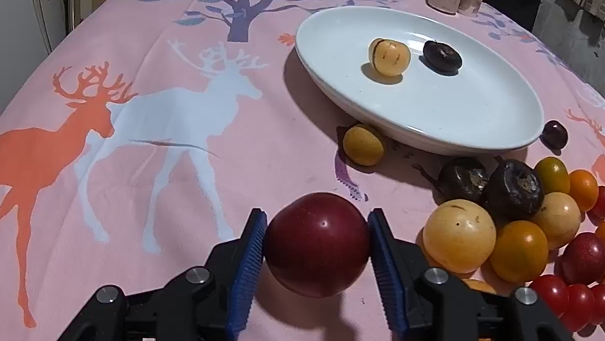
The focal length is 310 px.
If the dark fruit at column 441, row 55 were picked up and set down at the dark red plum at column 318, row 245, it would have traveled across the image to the left.
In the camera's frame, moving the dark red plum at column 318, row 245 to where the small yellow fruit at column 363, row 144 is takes 30 millimeters right, 33 millimeters up and 99 millimeters forward.
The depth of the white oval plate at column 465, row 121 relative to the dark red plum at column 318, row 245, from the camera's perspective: farther.
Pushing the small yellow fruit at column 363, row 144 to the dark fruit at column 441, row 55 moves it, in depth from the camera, farther
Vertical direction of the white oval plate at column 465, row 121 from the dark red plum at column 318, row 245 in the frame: up
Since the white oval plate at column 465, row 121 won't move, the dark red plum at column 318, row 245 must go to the right in the image to meet it.
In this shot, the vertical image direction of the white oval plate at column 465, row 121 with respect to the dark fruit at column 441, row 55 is down.
